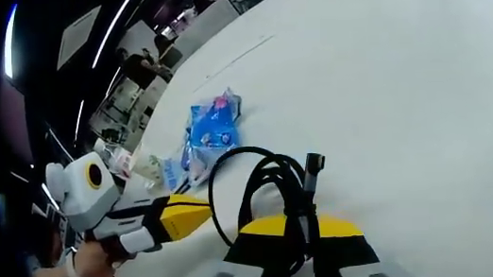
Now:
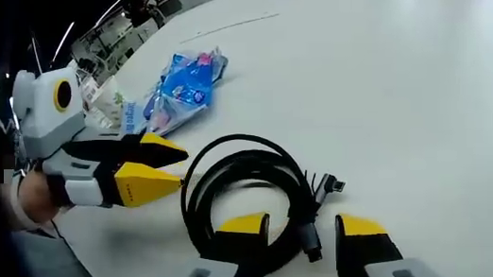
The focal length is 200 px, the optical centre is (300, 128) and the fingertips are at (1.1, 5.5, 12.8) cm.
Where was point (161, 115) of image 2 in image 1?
[198, 164]
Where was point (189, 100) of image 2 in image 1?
[218, 144]
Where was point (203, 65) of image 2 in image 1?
[221, 108]
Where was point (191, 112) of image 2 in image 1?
[223, 154]
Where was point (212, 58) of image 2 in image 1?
[227, 99]
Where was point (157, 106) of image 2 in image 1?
[191, 156]
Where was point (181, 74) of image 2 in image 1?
[204, 122]
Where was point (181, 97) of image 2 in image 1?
[211, 143]
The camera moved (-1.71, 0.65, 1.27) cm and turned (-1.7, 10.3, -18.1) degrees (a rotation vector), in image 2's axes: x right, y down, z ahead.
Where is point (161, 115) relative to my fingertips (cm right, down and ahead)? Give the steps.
Match in image 1: (198, 164)
Lens distortion: too large to triangulate
Depth by eye ~ 19.9 cm
Right of the camera ~ -16.8 cm
Down from the camera ~ -1.5 cm
Offset = (right, down, depth) - fingertips = (-16.8, -1.5, 19.9) - (1.1, 5.5, 12.8) = (-17.9, -7.0, 7.1) cm
Between the fingers? no
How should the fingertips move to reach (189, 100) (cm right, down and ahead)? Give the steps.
Match in image 1: (218, 144)
Lens distortion: too large to triangulate
Depth by eye ~ 21.8 cm
Right of the camera ~ -13.7 cm
Down from the camera ~ -3.4 cm
Offset = (right, down, depth) - fingertips = (-13.7, -3.4, 21.8) - (1.1, 5.5, 12.8) = (-14.8, -8.9, 9.0) cm
Between the fingers? no
